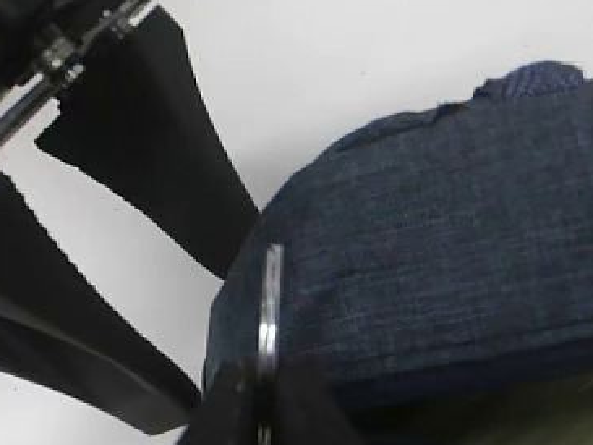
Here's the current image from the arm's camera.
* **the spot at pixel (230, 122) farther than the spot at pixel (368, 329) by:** 27.5 centimeters.
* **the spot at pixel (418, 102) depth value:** 43.5 centimeters.
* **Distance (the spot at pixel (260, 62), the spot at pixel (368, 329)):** 32.5 centimeters.
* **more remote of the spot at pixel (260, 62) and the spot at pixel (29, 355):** The spot at pixel (260, 62).
